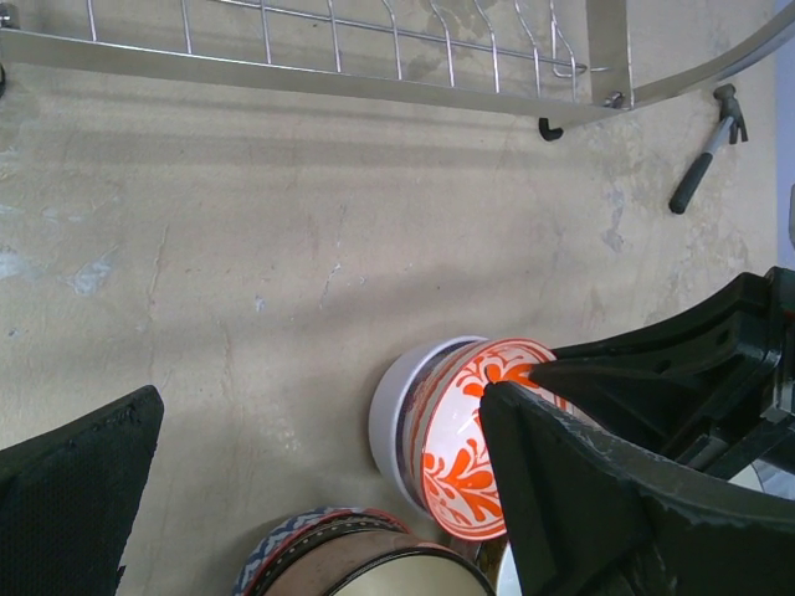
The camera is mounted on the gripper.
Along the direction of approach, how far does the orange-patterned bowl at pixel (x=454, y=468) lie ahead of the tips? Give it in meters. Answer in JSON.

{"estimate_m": 0.048}

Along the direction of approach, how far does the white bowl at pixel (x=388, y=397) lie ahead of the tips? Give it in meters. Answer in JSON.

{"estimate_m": 0.084}

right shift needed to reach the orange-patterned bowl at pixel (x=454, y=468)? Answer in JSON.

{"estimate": true}

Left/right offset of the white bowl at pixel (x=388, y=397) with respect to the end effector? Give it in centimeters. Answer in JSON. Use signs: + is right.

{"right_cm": 2.5}

